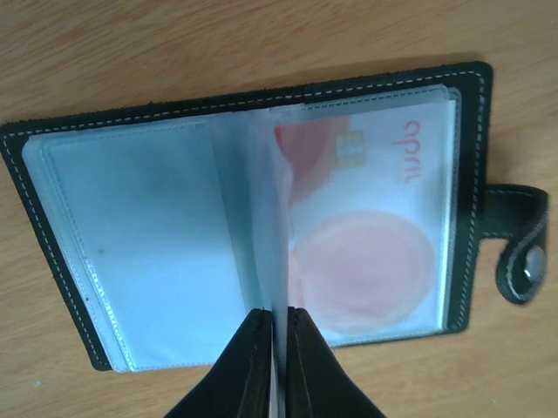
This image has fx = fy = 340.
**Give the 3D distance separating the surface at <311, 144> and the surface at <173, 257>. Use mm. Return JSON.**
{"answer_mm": 62}

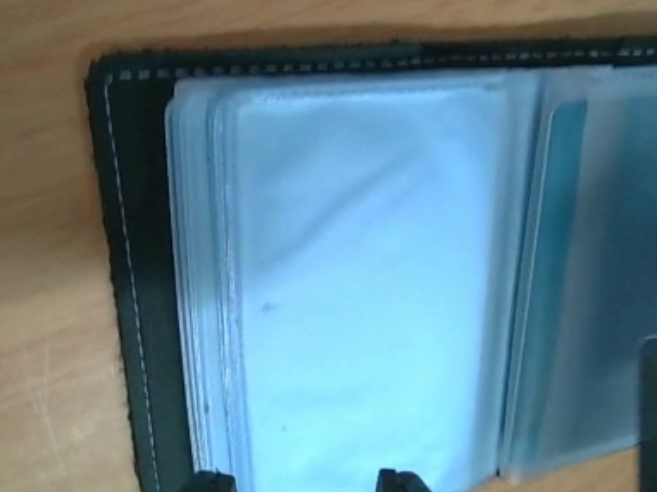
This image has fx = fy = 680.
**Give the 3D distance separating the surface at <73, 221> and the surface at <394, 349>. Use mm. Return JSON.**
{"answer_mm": 65}

